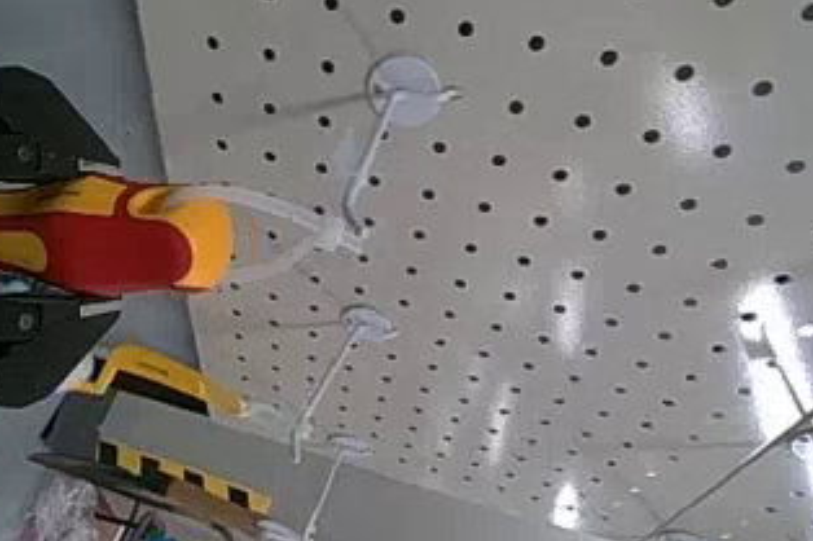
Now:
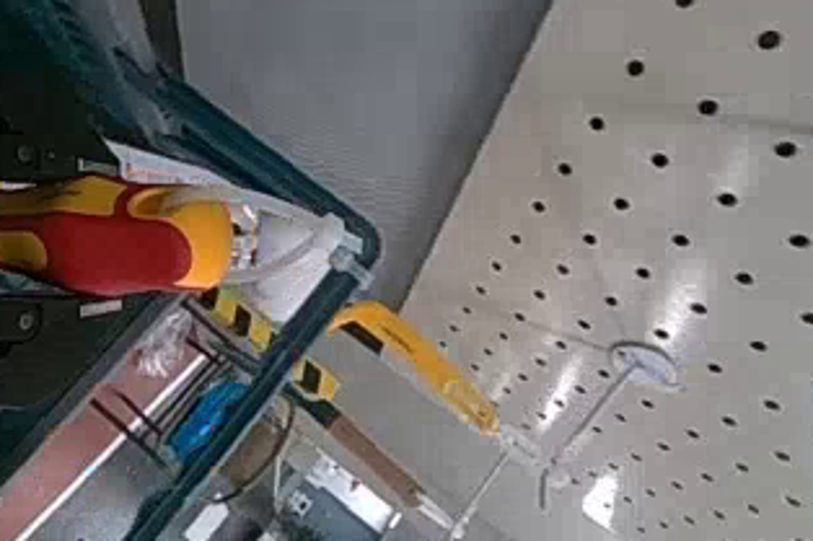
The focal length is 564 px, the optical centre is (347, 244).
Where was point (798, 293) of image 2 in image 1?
[401, 220]
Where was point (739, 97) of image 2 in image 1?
[281, 96]
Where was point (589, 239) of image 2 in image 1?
[274, 235]
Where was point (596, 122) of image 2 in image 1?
[222, 144]
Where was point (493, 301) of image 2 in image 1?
[249, 318]
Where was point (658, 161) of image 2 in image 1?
[273, 158]
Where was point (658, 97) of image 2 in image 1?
[242, 112]
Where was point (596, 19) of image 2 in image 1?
[178, 72]
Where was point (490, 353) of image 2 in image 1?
[276, 367]
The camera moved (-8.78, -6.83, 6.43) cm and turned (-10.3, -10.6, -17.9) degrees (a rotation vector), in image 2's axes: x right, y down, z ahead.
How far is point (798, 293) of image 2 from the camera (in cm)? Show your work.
In image 1: (401, 220)
Lens distortion: small
Corrected for the turn = (401, 220) rotated by (10.3, 10.6, 17.9) degrees = (532, 151)
Disparity in x = 532 - 798 = -266 px
Pixels from centre = 532 - 347 = 185 px
Depth = (focal length * move right - pixels from centre * move ahead) / disparity = (564 * (-8.78) - 185 * 6.43) / (-266) = (-4951.92 - 1189.55) / (-266) = -6141.47 / (-266) = 23.1 cm
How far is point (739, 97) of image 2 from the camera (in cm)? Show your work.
In image 1: (281, 96)
Lens distortion: small
Corrected for the turn = (281, 96) rotated by (10.3, 10.6, 17.9) degrees = (452, -16)
Disparity in x = 452 - 739 = -287 px
Pixels from centre = 452 - 347 = 105 px
Depth = (focal length * move right - pixels from centre * move ahead) / disparity = (564 * (-8.78) - 105 * 6.43) / (-287) = (-4951.92 - 675.15) / (-287) = -5627.07 / (-287) = 19.6 cm
